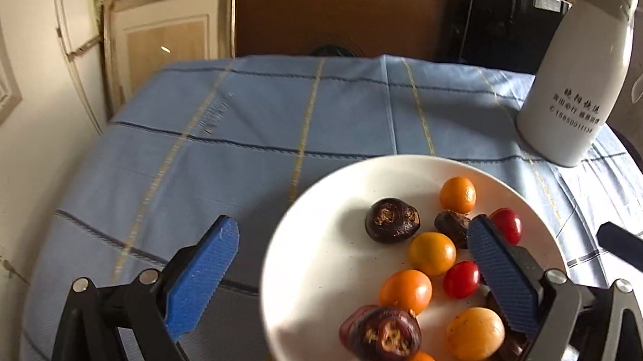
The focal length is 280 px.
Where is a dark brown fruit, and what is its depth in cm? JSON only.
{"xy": [392, 219], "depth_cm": 22.5}
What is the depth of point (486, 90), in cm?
46.4
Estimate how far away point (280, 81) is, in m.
0.420
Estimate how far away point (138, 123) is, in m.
0.313
